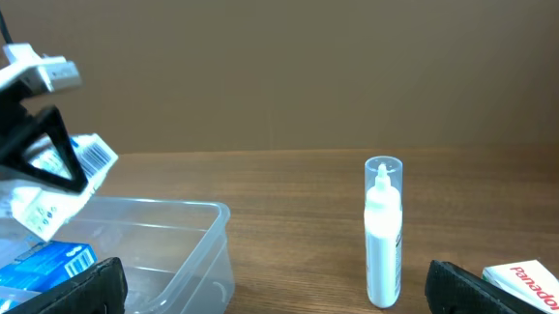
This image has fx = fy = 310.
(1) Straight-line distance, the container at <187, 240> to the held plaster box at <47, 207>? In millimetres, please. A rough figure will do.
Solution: 132 mm
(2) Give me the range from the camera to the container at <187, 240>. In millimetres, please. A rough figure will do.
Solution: 342 mm
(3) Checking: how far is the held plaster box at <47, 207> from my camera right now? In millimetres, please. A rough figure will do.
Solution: 260 mm
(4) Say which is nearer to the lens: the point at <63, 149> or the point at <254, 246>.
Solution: The point at <63, 149>
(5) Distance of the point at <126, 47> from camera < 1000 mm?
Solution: Yes
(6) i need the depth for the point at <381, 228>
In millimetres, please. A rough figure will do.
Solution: 253 mm
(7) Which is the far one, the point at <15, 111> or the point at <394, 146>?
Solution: The point at <394, 146>
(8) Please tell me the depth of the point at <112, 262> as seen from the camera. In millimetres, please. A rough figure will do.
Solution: 88 mm
